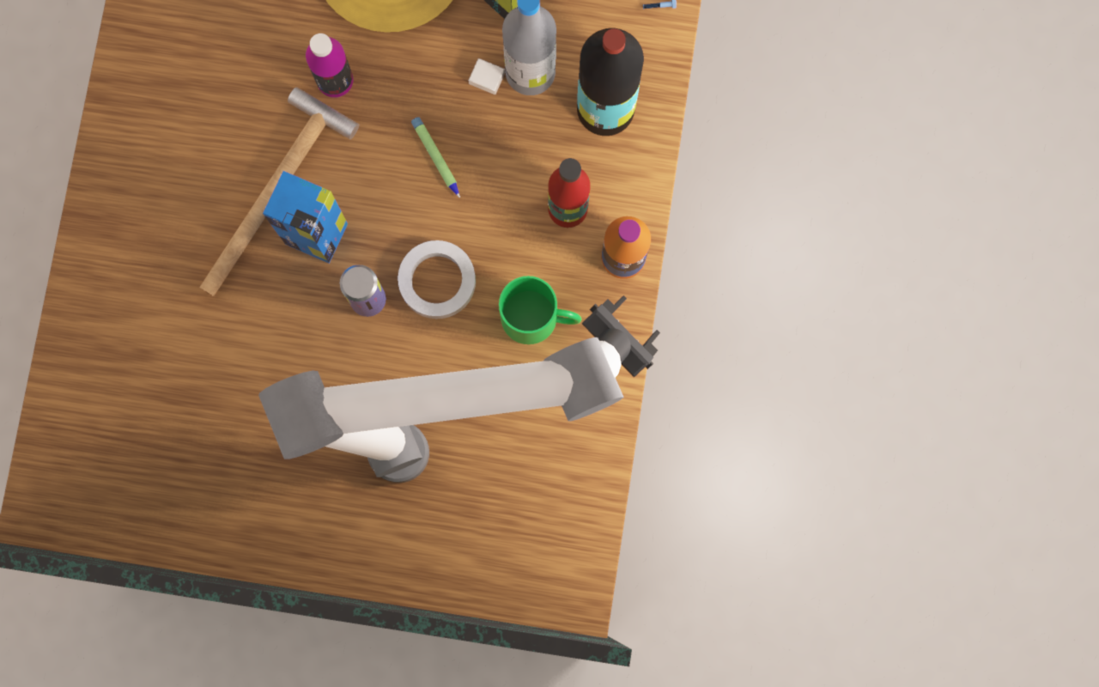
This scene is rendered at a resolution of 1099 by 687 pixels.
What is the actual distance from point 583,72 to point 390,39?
0.391 metres

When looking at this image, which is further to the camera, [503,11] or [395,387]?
[503,11]

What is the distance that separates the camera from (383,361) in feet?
8.067

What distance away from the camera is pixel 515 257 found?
8.147ft

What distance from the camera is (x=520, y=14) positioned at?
7.392 feet

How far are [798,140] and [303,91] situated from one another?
43.89 inches

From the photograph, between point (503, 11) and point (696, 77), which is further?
point (696, 77)

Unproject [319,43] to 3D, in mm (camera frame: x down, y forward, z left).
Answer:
(-426, 2361, 326)

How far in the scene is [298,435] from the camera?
5.670ft

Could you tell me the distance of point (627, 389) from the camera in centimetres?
245.3

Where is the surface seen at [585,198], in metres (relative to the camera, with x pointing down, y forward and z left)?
(-0.205, 2.355, -0.050)

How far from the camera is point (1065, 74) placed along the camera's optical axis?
10.633ft

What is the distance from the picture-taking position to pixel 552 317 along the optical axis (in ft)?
7.749

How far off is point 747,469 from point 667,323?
0.314m

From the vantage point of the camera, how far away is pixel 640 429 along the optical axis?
3133mm

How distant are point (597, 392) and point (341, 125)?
2.766ft

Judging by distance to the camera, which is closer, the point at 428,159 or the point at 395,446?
the point at 395,446

